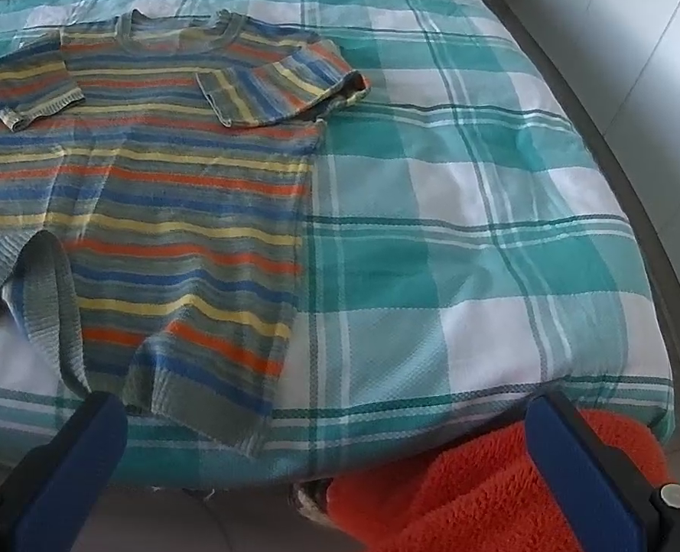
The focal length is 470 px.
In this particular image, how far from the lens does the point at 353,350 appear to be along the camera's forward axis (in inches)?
12.79

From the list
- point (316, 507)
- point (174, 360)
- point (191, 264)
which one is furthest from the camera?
point (316, 507)

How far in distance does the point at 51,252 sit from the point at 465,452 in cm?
33.2

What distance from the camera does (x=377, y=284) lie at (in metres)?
0.360

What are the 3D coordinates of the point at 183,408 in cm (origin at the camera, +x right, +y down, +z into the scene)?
(-9.4, 8.2, 26.9)

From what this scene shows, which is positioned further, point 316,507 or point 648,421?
point 316,507

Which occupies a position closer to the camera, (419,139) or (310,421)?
(310,421)

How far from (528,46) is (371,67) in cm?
145.5

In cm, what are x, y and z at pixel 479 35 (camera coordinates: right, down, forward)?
(20.7, -34.6, 59.9)

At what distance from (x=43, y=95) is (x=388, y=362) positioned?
0.456 m

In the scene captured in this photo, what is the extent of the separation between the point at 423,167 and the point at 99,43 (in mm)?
432

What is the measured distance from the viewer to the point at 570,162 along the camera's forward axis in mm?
471

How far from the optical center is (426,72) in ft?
1.757

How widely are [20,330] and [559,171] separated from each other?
1.716 ft

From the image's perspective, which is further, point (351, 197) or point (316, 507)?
point (316, 507)

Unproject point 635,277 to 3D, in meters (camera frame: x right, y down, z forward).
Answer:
(0.275, 0.004, 0.376)

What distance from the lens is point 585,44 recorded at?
129.7 centimetres

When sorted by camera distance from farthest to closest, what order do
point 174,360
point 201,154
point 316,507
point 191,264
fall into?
point 316,507
point 201,154
point 191,264
point 174,360

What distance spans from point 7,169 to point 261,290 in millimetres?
285

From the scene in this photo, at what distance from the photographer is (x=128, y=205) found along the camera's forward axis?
355 millimetres

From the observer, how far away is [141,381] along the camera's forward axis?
0.275m

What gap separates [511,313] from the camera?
34.8 cm

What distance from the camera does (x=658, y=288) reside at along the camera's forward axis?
107.3 cm
